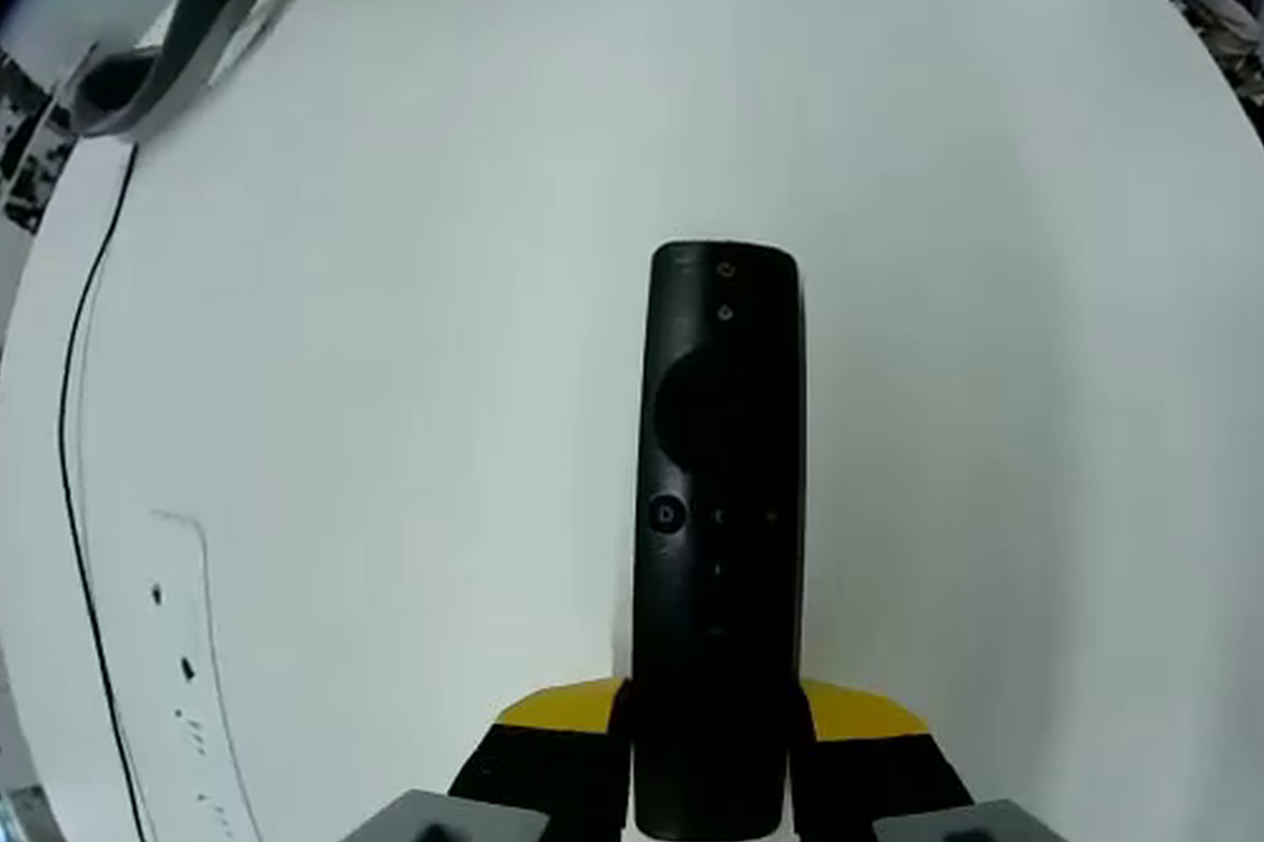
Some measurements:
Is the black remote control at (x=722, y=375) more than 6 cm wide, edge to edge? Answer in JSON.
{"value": false}

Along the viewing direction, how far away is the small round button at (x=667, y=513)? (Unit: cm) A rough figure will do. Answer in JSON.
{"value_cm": 11}

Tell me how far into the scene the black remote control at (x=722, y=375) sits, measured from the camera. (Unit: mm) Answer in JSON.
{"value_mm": 113}

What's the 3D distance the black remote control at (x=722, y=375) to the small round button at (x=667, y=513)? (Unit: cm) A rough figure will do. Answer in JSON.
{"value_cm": 3}

